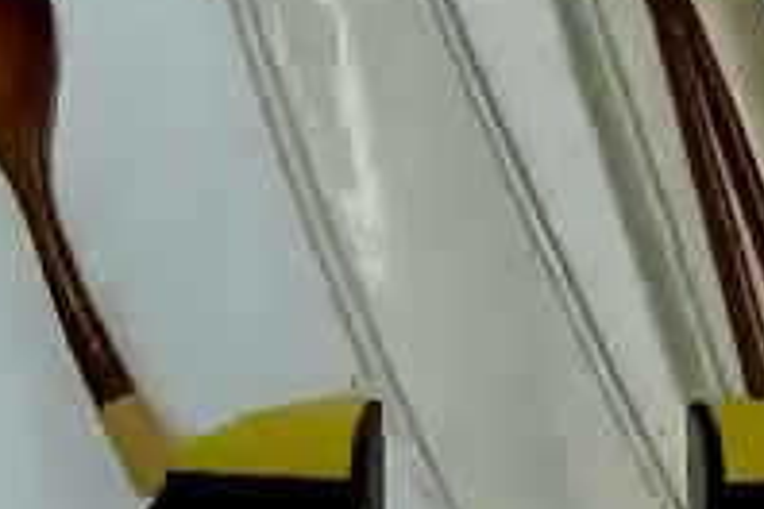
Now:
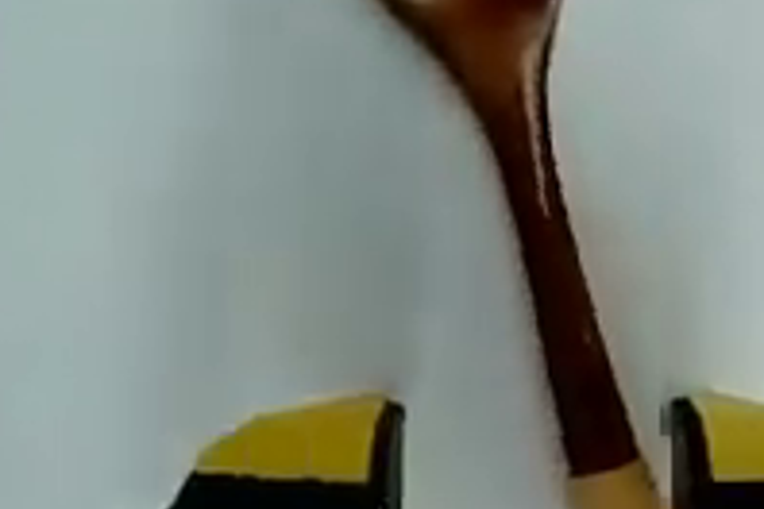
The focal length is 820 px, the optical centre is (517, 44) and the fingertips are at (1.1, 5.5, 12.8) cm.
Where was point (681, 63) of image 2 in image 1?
[133, 139]
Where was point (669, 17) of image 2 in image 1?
[131, 105]
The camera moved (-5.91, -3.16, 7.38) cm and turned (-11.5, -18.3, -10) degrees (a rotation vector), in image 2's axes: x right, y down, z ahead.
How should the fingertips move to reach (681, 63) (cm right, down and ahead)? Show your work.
Match in image 1: (133, 139)
Lens distortion: too large to triangulate
Depth by eye ~ 13.3 cm
Right of the camera = (x - centre x) * depth / focal length = (681 - 517) * 13.3 / 820 = 2.7 cm
Down from the camera = (y - centre y) * depth / focal length = (63 - 44) * 13.3 / 820 = 0.3 cm
From the fingertips = (right, down, depth) - fingertips = (2.7, 0.3, 13.3) - (1.1, 5.5, 12.8) = (1.6, -5.2, 0.5) cm
Between the fingers? no
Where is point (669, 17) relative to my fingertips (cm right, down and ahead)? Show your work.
Match in image 1: (131, 105)
Lens distortion: too large to triangulate
Depth by eye ~ 13.4 cm
Right of the camera = (x - centre x) * depth / focal length = (669 - 517) * 13.4 / 820 = 2.5 cm
Down from the camera = (y - centre y) * depth / focal length = (17 - 44) * 13.4 / 820 = -0.4 cm
From the fingertips = (right, down, depth) - fingertips = (2.5, -0.4, 13.4) - (1.1, 5.5, 12.8) = (1.4, -5.9, 0.6) cm
Between the fingers? no
